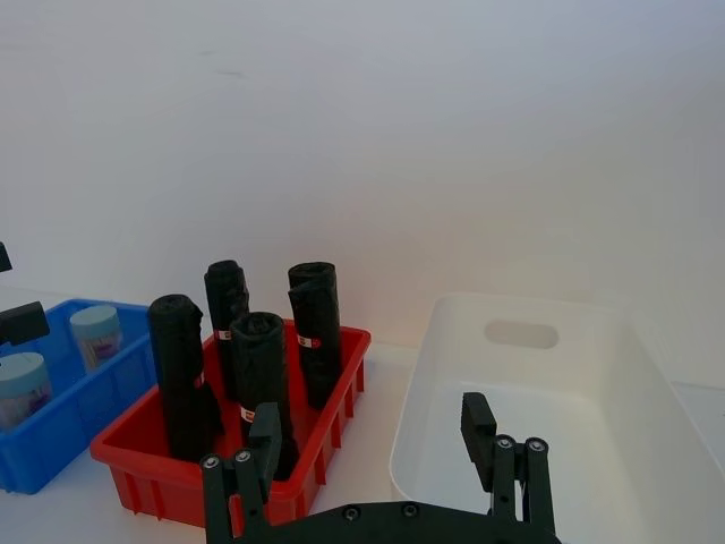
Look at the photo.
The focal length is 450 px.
How far from the camera would you say the surface at column 391, row 262 is in meters? Answer in JSON. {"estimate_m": 0.577}
is the surface at column 619, row 314 closer than 0.21 m to the camera
Answer in JSON. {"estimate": false}
Guess how far the surface at column 434, row 88 is from the lens. (in meters) Answer in JSON. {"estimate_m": 0.486}
How far apart, point to point, are the surface at column 434, row 88 and the surface at column 391, row 262 in meters? Answer in JSON. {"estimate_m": 0.213}
How far does the camera sit from the surface at column 199, row 213 in meters? Answer in JSON. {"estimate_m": 0.631}
So how far is the surface at column 199, row 213 from the surface at column 619, row 314 in meters? Answer in JSON. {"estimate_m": 0.537}
How far into the scene is the surface at column 535, row 224, counting from the camera in meters? Answer in JSON. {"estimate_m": 0.508}
What's the distance between the surface at column 535, row 224 and the surface at column 127, row 478 in meters? Answer in JSON. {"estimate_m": 0.469}
